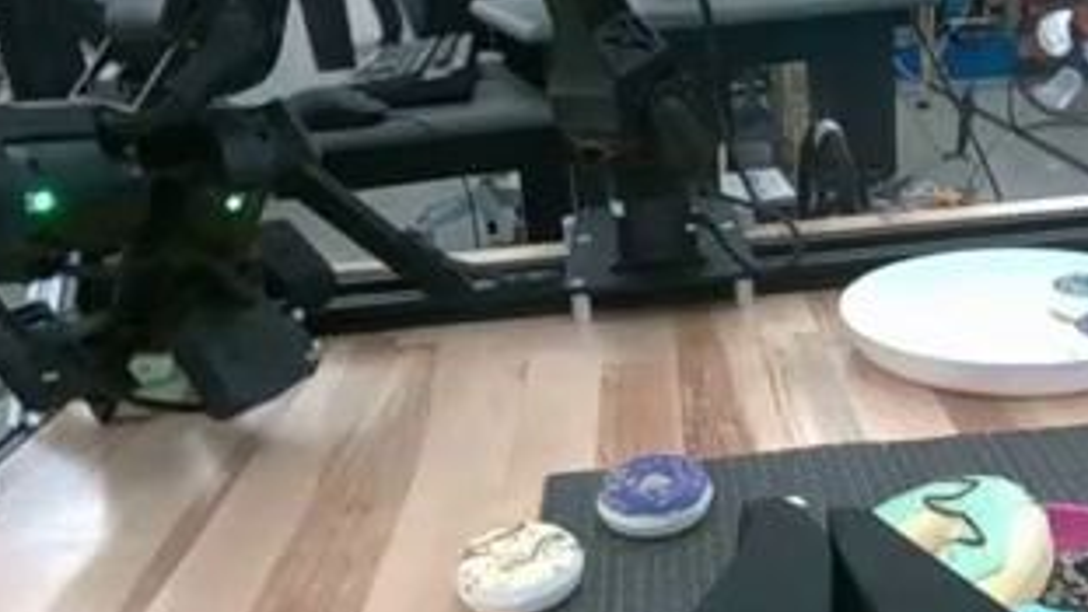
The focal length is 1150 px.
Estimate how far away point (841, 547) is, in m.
0.096
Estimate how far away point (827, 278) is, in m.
0.766
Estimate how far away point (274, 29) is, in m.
0.519
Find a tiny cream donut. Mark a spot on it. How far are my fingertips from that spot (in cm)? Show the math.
Where the fingertips would meet: pixel (827, 549), depth ≈ 10.9 cm
Tiny cream donut: pixel (519, 571), depth ≈ 42.8 cm
Ahead = object depth − fingertip depth = 42.8 − 10.9 = 31.9 cm
Right of the fingertips ≈ -8.4 cm
Down from the fingertips ≈ 6.3 cm
Straight-line distance = √(ahead² + right² + down²) = √(31.9² + (-8.4)² + 6.3²) = 33.6 cm
